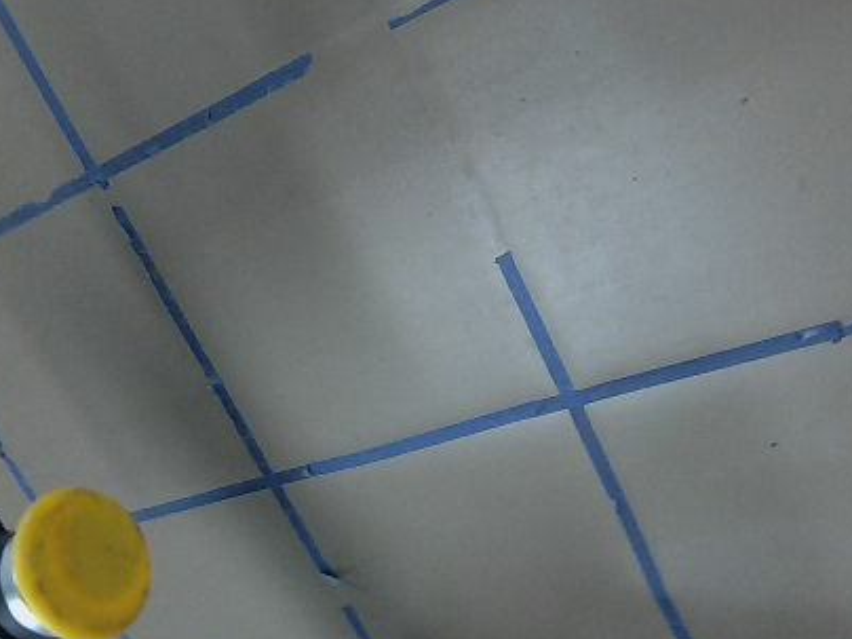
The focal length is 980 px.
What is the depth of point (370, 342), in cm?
61.6
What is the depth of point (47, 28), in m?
0.60
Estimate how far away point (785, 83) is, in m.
0.47
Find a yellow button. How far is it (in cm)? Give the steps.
Position in the image: (81, 551)
Opposite edges: (27, 510), (134, 617)
Apparent size = sqrt((134 - 27)**2 + (617 - 510)**2) = 151 px
Actual size ~ 5.3 cm
Depth = focal length * actual size / apparent size = 980 * 5.3 / 151 = 34.4 cm
